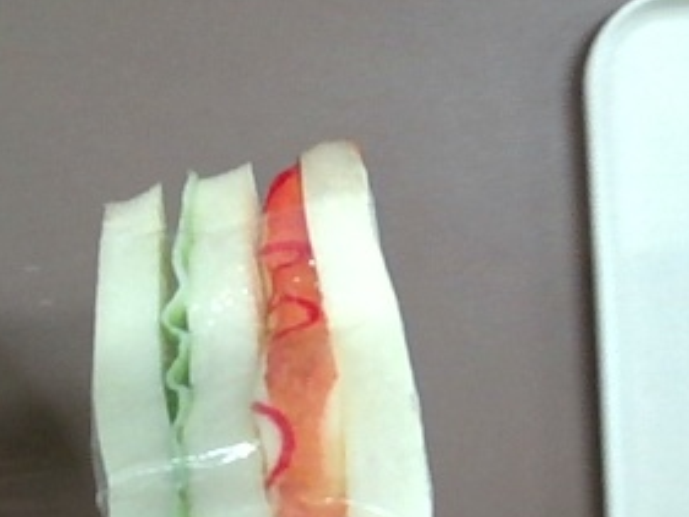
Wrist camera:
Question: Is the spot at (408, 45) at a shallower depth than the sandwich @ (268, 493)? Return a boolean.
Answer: false

